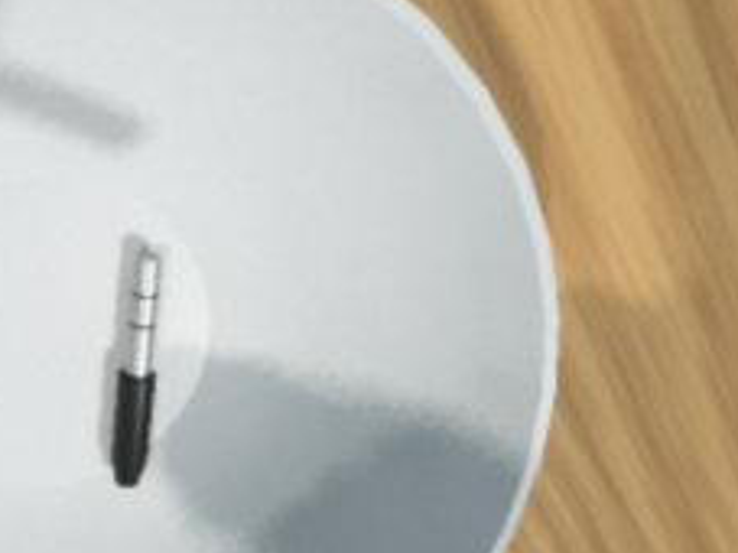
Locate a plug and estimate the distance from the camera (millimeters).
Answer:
(138, 375), 197 millimeters

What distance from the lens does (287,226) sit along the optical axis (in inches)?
7.90

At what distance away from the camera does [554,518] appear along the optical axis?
0.29m

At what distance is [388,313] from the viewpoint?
20.2 cm

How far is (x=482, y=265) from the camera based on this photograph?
0.18 m

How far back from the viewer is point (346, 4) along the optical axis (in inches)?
5.69
